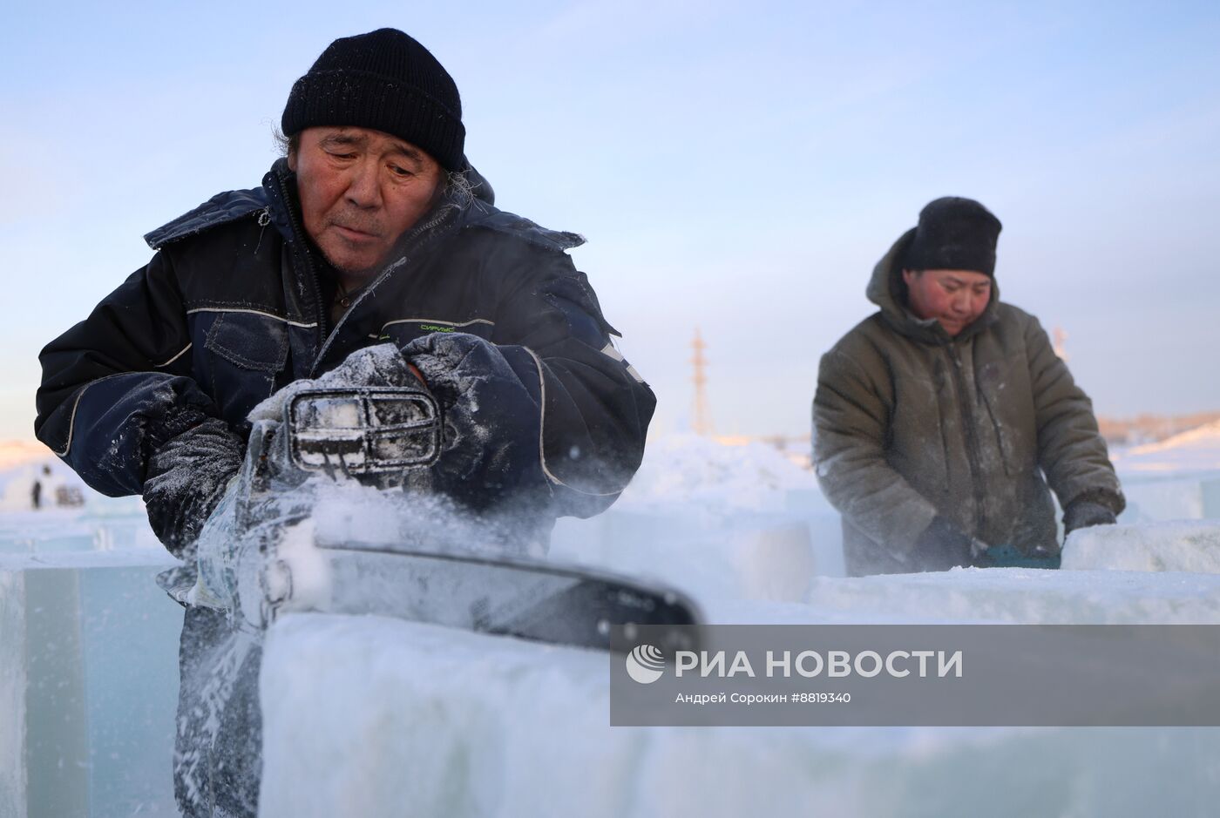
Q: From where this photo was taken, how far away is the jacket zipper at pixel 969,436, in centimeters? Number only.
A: 243.6
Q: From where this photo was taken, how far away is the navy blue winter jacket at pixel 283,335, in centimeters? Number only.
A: 153.8
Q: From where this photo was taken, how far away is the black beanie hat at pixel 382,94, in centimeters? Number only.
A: 151.8
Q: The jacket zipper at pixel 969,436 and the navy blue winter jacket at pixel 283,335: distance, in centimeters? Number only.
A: 147.7
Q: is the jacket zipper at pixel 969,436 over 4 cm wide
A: no
